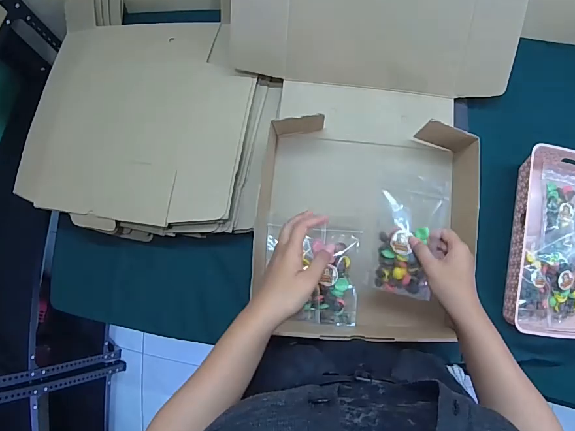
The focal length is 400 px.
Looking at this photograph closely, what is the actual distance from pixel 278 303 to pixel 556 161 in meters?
0.55

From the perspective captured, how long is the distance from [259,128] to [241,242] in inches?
7.64

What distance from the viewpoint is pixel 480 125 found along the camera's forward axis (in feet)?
2.19

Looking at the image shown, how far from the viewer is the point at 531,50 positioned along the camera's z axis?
690mm

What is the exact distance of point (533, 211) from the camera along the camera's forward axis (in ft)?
2.00

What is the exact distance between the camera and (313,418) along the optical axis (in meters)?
0.28

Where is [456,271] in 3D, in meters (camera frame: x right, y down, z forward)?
(0.204, 0.071, 0.454)

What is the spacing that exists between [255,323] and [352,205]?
0.28 metres

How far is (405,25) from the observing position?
56.7 centimetres

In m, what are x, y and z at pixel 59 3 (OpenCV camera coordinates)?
(-0.548, -0.457, 0.712)

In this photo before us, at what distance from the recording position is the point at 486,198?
64.8 centimetres

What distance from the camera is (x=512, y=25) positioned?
536mm

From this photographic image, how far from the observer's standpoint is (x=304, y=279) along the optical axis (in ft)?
1.48

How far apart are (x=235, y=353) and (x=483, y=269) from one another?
46.3 centimetres

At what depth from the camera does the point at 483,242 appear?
2.106 feet

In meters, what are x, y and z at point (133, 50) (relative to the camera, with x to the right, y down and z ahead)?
(-0.314, -0.310, 0.698)
